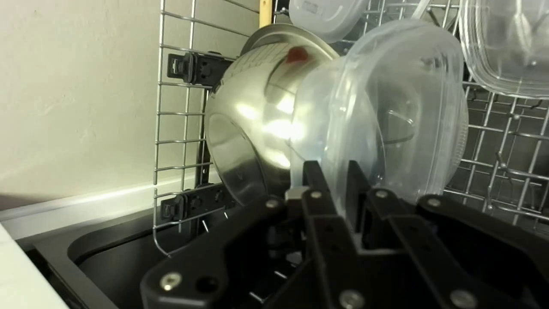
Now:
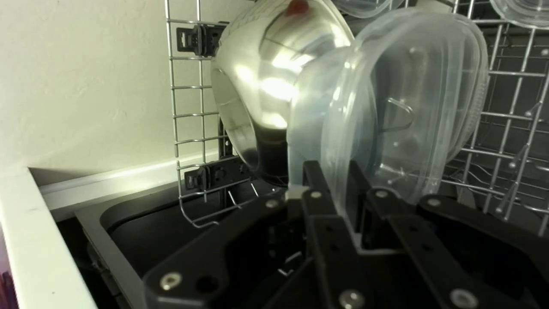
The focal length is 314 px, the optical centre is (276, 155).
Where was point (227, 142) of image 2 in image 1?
[204, 170]
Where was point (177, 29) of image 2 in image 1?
[169, 55]
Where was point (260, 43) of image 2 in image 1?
[264, 87]
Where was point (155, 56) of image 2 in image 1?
[133, 76]
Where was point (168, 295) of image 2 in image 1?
on the gripper
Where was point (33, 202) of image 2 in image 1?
out of view
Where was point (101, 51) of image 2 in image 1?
[76, 67]
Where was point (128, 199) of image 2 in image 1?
[95, 229]
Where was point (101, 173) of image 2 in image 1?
[61, 198]
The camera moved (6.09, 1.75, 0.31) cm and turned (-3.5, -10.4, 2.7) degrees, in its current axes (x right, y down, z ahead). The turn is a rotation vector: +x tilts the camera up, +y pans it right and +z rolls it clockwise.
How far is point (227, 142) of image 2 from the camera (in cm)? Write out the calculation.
Match in image 1: (204, 170)
Lens distortion: small
With the camera's turn undone = (204, 170) rotated by (3.5, 10.4, -2.7) degrees = (263, 153)
Parallax in x = 263 − 227 = 36 px
Pixels from centre = 263 − 276 = -13 px
Depth = (focal length × move right − pixels from centre × move ahead) / parallax = (314 × 6.09 − (-13) × 0.31) / 36 = (1912.26 − (-4.03)) / 36 = 1916.29 / 36 = 53.2 cm
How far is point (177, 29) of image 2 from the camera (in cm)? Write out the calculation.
Match in image 1: (169, 55)
Lens distortion: small
With the camera's turn undone = (169, 55) rotated by (3.5, 10.4, -2.7) degrees = (223, 42)
Parallax in x = 223 − 177 = 46 px
Pixels from centre = 223 − 276 = -53 px
Depth = (focal length × move right − pixels from centre × move ahead) / parallax = (314 × 6.09 − (-53) × 0.31) / 46 = (1912.26 − (-16.43)) / 46 = 1928.69 / 46 = 41.9 cm
